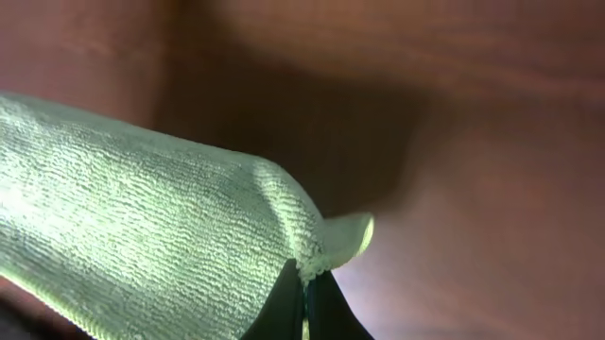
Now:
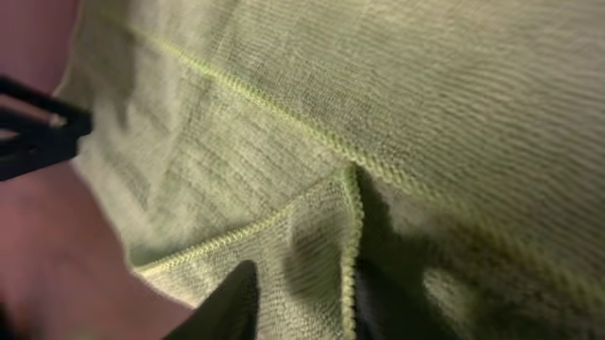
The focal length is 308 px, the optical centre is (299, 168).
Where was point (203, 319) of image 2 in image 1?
on the gripper
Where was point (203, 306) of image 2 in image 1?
on the gripper
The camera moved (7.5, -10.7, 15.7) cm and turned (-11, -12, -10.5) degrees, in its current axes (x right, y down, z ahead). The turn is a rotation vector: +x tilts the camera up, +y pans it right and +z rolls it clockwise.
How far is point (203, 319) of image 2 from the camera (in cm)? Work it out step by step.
In image 1: it moves with the camera, so can't triangulate
Estimated depth ≈ 6.0 cm
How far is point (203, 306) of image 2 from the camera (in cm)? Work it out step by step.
In image 1: it moves with the camera, so can't triangulate
Estimated depth ≈ 6.5 cm
